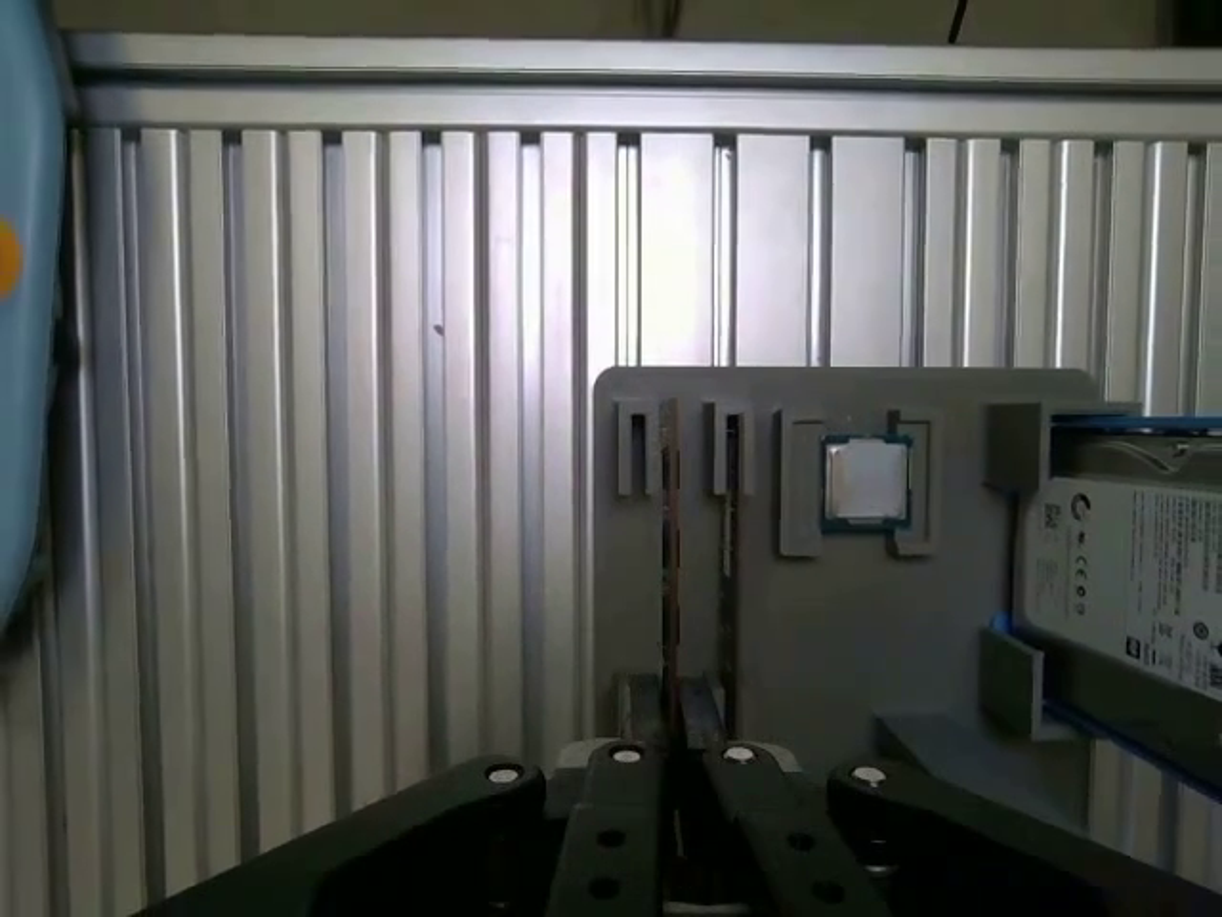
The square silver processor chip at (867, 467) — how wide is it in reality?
33mm
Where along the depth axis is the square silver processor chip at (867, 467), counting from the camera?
297mm
